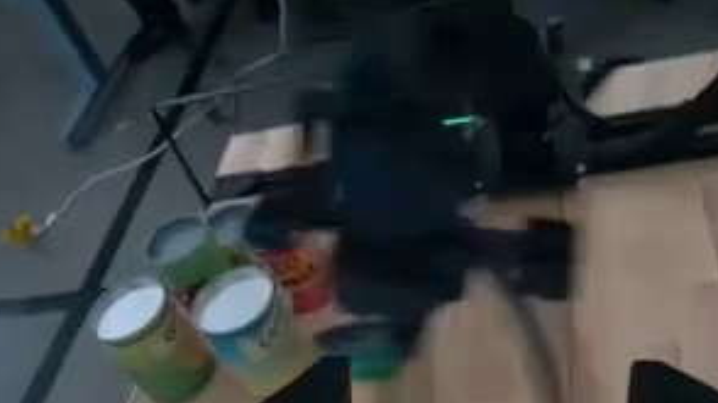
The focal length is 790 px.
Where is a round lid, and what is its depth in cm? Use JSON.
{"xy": [133, 308], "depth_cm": 64.9}
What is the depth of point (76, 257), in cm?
244.8
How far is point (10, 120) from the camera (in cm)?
319.1
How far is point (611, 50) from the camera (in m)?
2.428
